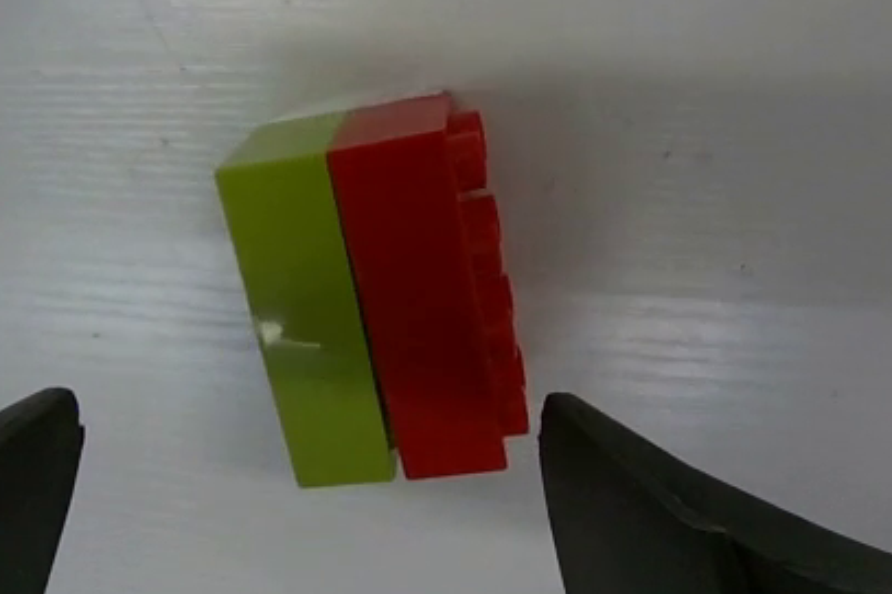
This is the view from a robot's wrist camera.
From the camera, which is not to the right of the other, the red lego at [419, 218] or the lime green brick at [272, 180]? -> the lime green brick
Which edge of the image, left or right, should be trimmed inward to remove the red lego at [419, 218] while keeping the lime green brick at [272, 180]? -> right
